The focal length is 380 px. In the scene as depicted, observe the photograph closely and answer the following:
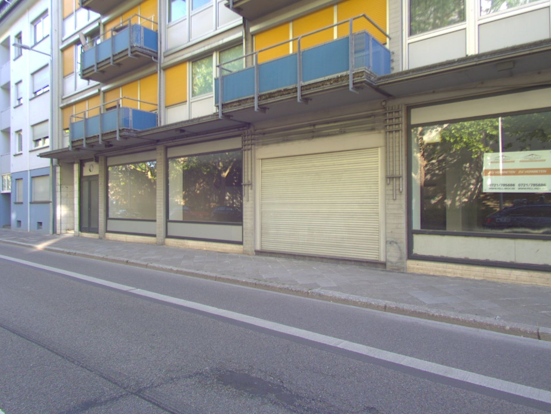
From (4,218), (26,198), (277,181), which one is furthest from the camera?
(4,218)

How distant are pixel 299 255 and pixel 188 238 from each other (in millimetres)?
4216

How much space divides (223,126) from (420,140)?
16.9 feet

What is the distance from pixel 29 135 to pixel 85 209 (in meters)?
7.24

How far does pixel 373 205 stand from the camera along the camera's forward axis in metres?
8.62

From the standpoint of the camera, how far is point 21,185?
814 inches

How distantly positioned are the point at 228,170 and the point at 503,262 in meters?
15.8

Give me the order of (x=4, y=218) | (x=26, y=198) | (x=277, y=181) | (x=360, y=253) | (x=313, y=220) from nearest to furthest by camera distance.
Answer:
(x=360, y=253)
(x=313, y=220)
(x=277, y=181)
(x=26, y=198)
(x=4, y=218)

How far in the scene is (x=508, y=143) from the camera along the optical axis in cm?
1334

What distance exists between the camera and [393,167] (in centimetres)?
825

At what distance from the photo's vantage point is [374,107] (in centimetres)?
846

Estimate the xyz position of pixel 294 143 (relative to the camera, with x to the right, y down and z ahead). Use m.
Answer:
(0.47, -1.57, 9.73)

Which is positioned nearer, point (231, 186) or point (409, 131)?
point (409, 131)

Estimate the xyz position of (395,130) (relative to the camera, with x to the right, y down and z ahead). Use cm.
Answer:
(247, -156, 817)

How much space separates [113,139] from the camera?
40.3 ft

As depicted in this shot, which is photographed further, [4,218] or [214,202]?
[4,218]

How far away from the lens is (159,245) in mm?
12836

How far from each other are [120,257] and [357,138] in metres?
7.16

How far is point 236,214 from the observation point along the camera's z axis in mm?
21814

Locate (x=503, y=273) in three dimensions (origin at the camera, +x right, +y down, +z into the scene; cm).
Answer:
(399, 113, 721)

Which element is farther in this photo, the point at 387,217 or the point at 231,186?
the point at 231,186

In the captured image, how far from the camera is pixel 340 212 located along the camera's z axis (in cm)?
908

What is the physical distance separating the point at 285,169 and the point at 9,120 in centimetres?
2088
